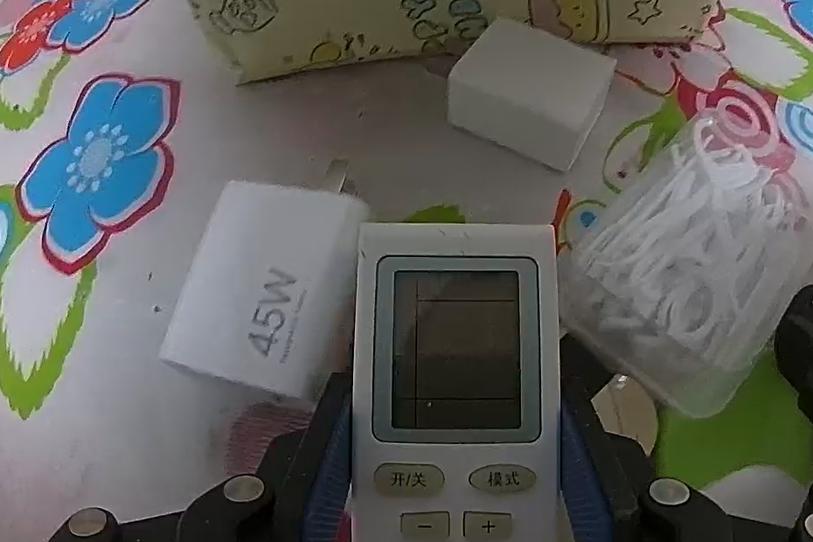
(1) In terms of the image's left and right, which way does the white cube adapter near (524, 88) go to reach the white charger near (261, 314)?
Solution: Left
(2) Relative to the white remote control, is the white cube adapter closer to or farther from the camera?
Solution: Farther
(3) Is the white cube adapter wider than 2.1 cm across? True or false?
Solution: True
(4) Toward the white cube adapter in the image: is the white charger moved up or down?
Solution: Up
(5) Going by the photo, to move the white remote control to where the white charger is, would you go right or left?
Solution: Left
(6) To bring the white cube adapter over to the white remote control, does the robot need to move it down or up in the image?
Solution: Down
